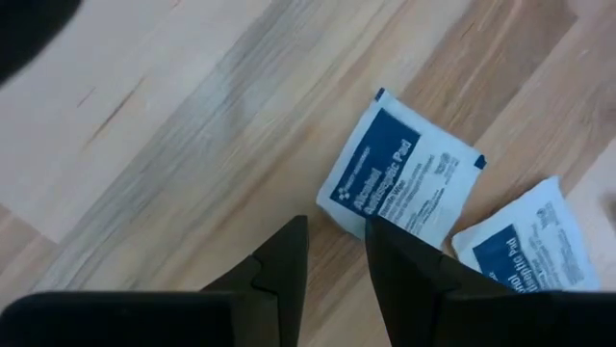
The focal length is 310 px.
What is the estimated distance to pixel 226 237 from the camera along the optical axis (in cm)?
10.7

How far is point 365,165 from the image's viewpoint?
111 millimetres

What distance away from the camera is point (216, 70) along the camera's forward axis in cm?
10.4

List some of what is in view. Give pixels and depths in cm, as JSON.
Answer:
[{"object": "blue-printed packet", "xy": [409, 178], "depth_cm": 11.3}]

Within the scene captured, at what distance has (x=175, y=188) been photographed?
10.4cm

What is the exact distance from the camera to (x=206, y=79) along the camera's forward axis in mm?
104

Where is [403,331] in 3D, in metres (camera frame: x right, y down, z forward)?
(0.023, 0.037, 0.075)

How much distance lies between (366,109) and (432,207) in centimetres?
4.4

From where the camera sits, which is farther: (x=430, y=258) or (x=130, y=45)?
(x=130, y=45)

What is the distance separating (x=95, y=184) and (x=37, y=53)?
4.4 cm

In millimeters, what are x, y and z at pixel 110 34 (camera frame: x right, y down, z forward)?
(-64, -46, 99)

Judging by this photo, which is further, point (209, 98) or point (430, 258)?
point (209, 98)

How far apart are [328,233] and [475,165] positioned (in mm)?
61

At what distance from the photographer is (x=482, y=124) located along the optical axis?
0.380 ft

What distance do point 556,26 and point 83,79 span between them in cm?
16.9

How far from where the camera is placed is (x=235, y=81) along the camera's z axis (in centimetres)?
10.5

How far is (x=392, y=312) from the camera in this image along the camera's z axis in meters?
0.082
